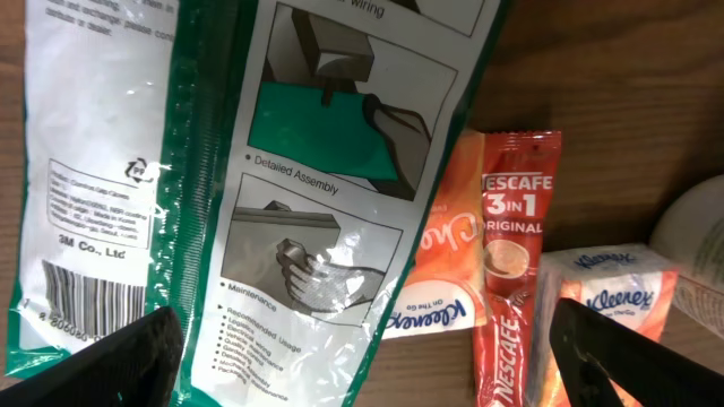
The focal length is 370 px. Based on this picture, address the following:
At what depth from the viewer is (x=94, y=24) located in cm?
9.9

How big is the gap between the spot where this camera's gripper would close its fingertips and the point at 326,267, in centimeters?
2.6

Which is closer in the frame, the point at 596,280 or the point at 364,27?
the point at 364,27

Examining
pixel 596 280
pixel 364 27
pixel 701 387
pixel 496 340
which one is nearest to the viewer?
pixel 701 387

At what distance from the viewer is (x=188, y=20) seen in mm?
96

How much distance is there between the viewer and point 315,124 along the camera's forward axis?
0.10 meters

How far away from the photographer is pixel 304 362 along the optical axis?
0.13m

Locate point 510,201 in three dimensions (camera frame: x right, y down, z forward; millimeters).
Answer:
(59, 0, 142)

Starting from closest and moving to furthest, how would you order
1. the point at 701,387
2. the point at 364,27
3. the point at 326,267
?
the point at 701,387, the point at 364,27, the point at 326,267

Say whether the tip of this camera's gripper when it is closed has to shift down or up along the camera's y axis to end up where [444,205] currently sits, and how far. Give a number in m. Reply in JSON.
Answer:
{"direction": "up", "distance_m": 0.034}

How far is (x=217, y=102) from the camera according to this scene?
0.10 metres

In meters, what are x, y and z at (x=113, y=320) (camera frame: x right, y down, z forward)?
(-0.089, 0.043, 0.133)

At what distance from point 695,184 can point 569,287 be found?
0.266ft

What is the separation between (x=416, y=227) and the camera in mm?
109

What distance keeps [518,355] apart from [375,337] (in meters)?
0.08

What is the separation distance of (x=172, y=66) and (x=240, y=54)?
0.065 ft

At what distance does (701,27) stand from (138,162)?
205 millimetres

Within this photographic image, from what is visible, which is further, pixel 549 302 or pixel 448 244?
pixel 549 302

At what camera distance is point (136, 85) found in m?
0.10

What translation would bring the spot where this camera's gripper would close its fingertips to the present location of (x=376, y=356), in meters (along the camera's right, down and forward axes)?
(0.009, 0.039, 0.080)

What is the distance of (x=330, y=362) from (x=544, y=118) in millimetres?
122

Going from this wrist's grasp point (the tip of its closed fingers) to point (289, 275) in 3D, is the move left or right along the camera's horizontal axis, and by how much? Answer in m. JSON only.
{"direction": "left", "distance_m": 0.022}

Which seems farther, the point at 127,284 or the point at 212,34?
the point at 127,284

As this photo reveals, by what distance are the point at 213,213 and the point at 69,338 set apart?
84 mm

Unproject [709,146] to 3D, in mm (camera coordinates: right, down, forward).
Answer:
(149, -24, 155)

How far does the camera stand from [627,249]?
0.511 feet

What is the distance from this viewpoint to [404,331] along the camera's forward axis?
0.435 feet
